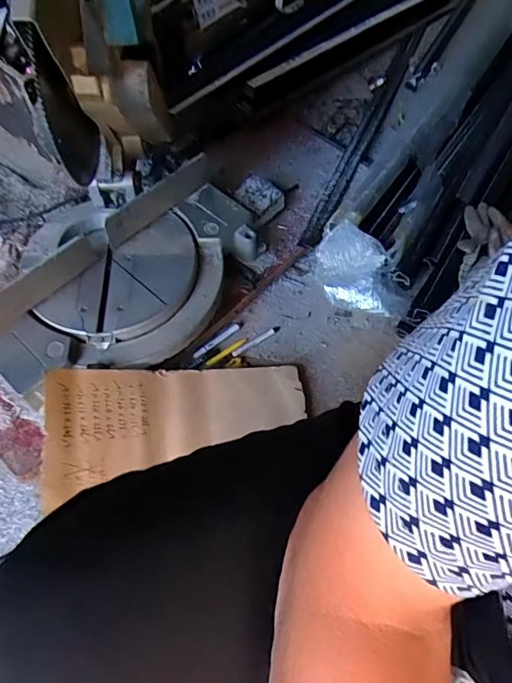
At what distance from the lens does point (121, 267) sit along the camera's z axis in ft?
2.377

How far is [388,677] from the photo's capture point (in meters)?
0.180

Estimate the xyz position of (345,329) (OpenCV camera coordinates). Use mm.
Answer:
(163, -22, 824)

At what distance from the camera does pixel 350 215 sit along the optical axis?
0.810m

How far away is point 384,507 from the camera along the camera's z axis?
0.171m

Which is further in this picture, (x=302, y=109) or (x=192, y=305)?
(x=302, y=109)

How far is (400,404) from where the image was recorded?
0.571 feet

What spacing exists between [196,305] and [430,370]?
594mm

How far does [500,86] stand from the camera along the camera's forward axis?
1.089 metres

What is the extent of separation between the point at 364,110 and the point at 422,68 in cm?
23.5

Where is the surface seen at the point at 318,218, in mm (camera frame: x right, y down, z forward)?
(122, -241, 878)

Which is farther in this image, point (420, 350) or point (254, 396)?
point (254, 396)

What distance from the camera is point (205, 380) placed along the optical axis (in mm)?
712

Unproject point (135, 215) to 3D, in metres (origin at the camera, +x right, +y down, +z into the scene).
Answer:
(-0.195, -0.203, 0.727)

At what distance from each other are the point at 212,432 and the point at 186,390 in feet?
0.254

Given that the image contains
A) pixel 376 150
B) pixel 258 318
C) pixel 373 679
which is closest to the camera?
pixel 373 679

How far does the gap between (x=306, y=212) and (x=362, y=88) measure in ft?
1.487

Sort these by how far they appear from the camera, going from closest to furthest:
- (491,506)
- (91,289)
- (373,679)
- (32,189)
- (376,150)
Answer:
1. (491,506)
2. (373,679)
3. (91,289)
4. (32,189)
5. (376,150)

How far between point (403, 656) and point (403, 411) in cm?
10.3

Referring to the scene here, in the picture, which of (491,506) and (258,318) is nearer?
(491,506)

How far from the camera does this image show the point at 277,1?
43.47 inches

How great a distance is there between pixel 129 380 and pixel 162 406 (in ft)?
0.207

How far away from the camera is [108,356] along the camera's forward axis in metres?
0.674
